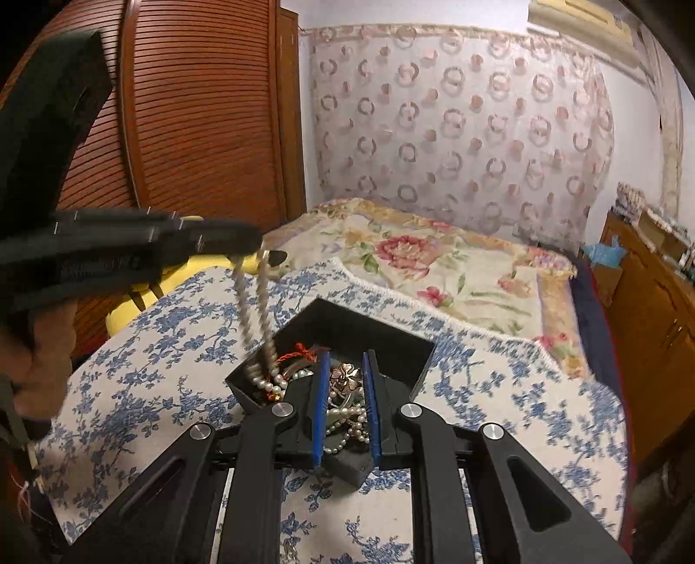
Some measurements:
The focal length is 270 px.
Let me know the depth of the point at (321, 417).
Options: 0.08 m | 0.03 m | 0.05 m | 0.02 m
0.08 m
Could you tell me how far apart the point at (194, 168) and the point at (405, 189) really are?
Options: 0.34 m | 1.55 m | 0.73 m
1.55 m
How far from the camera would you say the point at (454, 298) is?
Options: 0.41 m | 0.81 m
0.81 m
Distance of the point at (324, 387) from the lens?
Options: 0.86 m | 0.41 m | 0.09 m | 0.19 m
0.09 m
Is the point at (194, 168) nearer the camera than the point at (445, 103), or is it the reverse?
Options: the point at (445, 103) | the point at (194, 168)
the point at (194, 168)
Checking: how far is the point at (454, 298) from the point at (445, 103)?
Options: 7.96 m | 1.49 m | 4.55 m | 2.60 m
1.49 m
